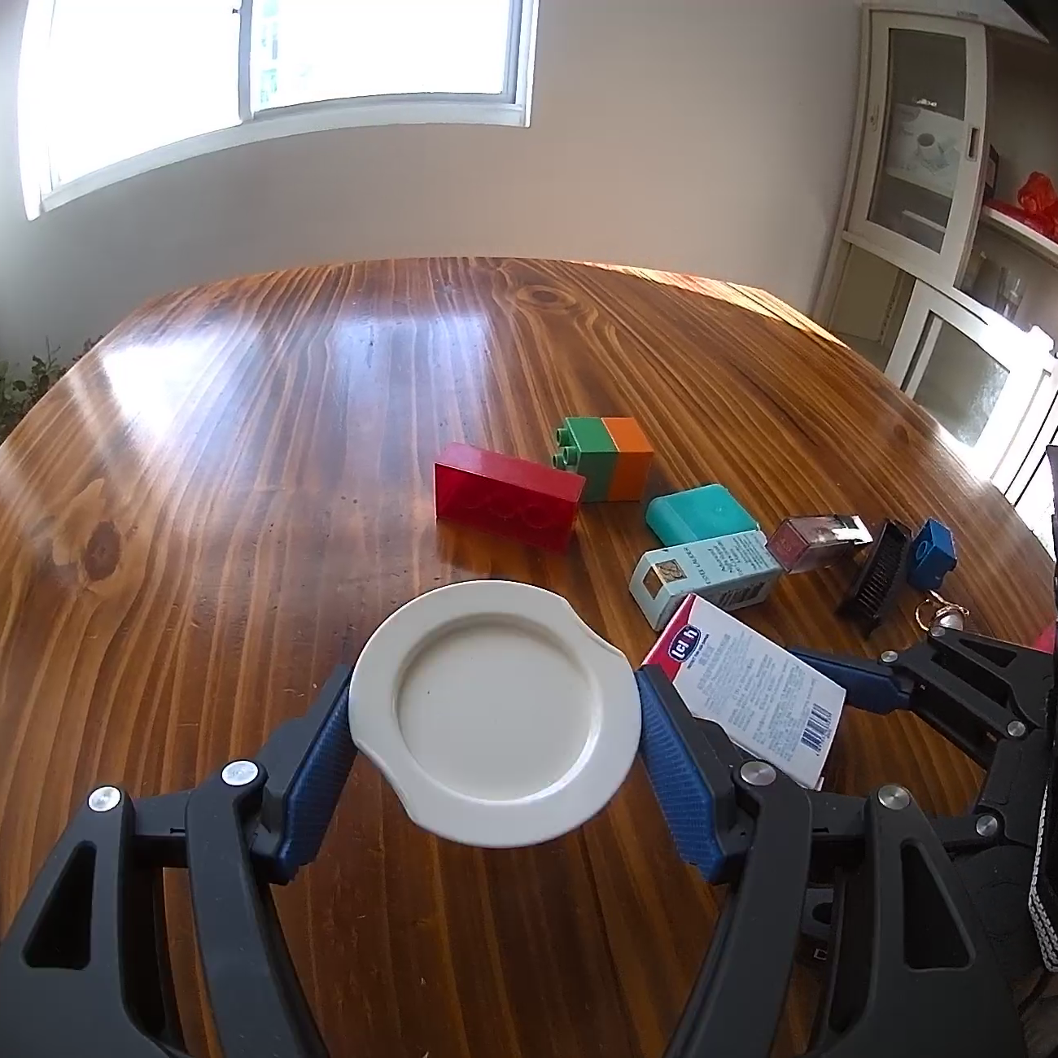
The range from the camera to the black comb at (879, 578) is 20 centimeters.
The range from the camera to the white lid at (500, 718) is 11 centimeters.
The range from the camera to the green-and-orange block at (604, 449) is 23 centimeters.
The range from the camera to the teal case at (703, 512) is 22 centimeters.
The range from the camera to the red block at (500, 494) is 21 centimeters.
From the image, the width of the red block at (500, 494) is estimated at 4 centimeters.
